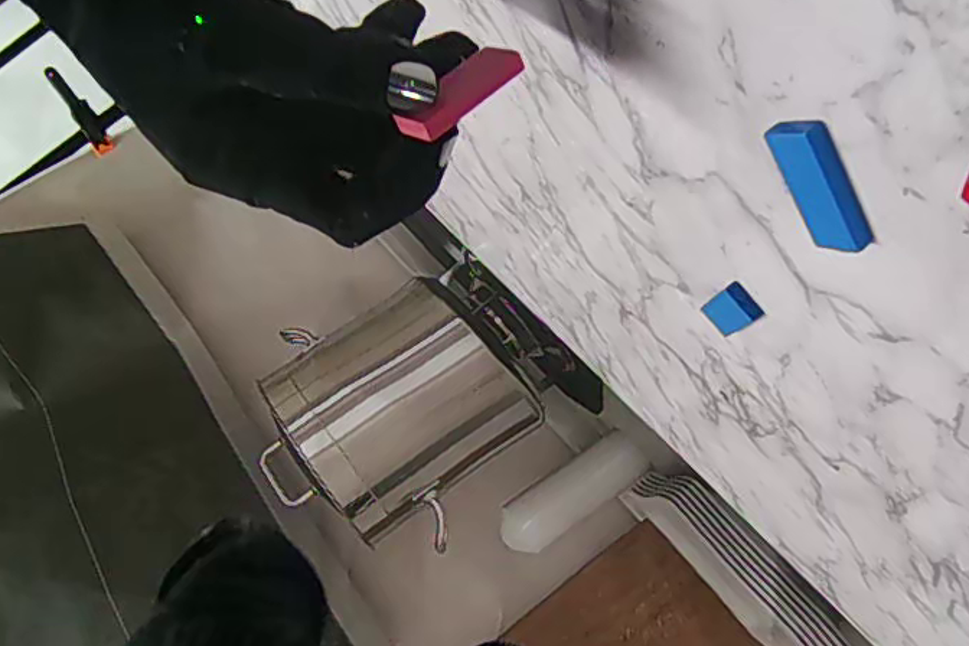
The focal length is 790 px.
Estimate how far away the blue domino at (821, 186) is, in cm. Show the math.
Physical span: about 4.5 cm
Edges: (790, 121), (853, 251)
Span in pixels = sqrt((853 - 790)^2 + (251 - 121)^2) = 144 px
Distance from the camera = focal length * physical span / span in pixels = 790 * 4.5 / 144 = 24.7 cm
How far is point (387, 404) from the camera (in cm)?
88.0
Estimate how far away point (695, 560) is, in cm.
73.6
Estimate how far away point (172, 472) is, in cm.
86.6
